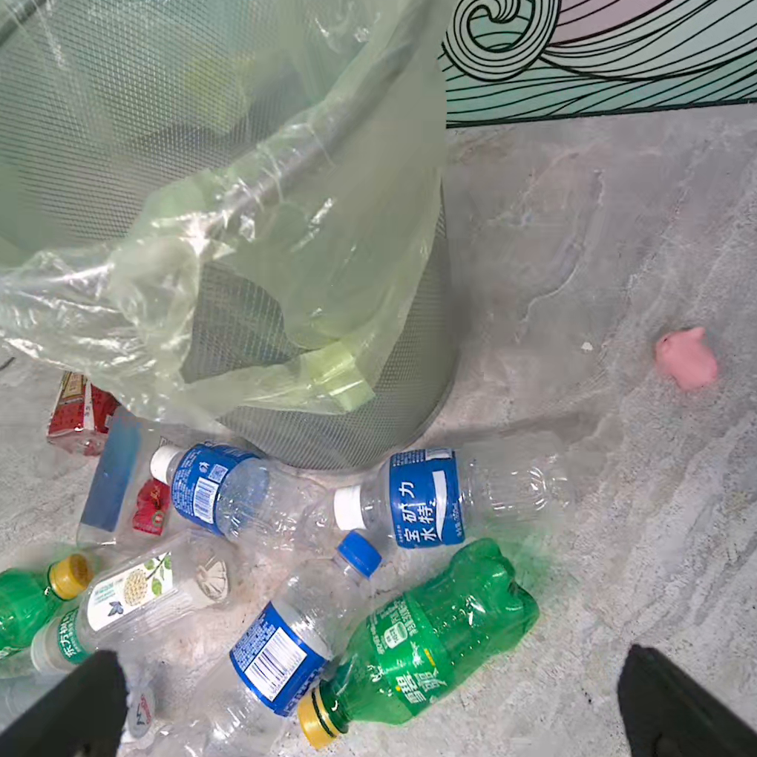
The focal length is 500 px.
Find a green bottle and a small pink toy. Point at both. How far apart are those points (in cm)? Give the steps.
Green bottle: at (466, 616), depth ≈ 30.1 cm
Small pink toy: at (684, 356), depth ≈ 36.0 cm
Difference in the image plane ≈ 22.4 cm
Depth difference = 36.0 - 30.1 = 5.9 cm
Total distance = √(difference in the image plane² + depth difference²) = √(22.4² + 5.9²) = 23.2 cm
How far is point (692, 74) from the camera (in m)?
0.482
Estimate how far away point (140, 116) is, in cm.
34.4
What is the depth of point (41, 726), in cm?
7.3
